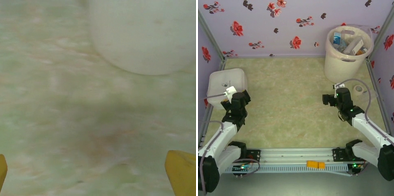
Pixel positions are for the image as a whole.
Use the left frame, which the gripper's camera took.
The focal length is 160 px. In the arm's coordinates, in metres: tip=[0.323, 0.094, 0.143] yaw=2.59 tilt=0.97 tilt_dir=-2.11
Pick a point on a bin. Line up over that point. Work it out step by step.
Bin: at (146, 36)
Spot straight below the gripper: (88, 178)
Error right in the image ≈ 0.084 m
Error up in the image ≈ 0.159 m
Image right, in the arm's axes = (cos(yaw), sin(yaw)) = (cos(2.59), sin(2.59)) = (-0.852, 0.524)
Image up, in the arm's axes = (-sin(yaw), cos(yaw)) = (-0.524, -0.852)
Move = error right × image right + error up × image up = 0.084 × (-0.852, 0.524) + 0.159 × (-0.524, -0.852) = (-0.155, -0.091) m
New position = tip + move = (0.323, 0.094) + (-0.155, -0.091) = (0.168, 0.003) m
Distance to move = √((-0.155)² + (-0.091)²) = 0.180 m
Lined up before moving (within 0.02 m)? 0.180 ≥ 0.02, so no
